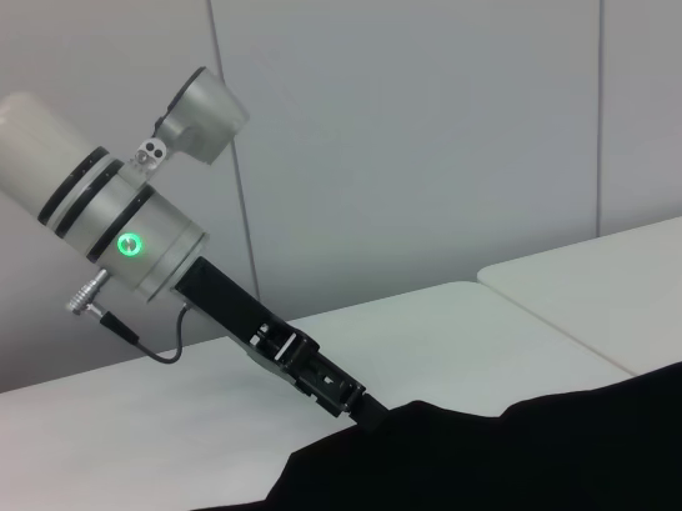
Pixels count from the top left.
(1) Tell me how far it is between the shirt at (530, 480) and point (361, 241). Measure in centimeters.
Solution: 39.5cm.
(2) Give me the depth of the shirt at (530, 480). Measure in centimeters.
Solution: 45.7cm.
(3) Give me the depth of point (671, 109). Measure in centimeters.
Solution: 85.0cm.
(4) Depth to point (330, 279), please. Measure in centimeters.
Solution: 81.8cm.
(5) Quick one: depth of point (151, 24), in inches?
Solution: 27.1in.
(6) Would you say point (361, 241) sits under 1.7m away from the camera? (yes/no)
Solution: Yes.
